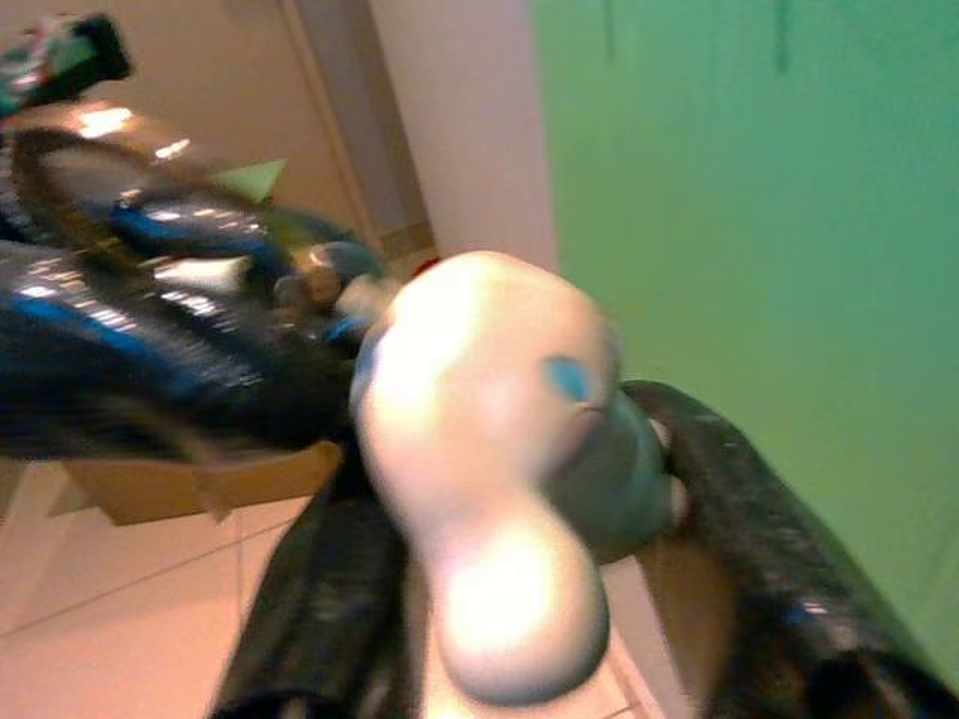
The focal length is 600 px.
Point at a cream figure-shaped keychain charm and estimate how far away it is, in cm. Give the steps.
Position in the image: (514, 463)
Edges: (440, 264), (595, 667)
Span in the image = sqrt((595 - 440)^2 + (667 - 264)^2) = 432 px
Real span ≈ 4.7 cm
Depth = focal length * real span / span in the image = 600 * 4.7 / 432 = 6.5 cm
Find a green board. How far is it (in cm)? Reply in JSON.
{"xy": [754, 153], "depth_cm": 21.7}
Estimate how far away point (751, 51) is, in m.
0.202
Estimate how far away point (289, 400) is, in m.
0.068
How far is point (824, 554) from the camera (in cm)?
6.2
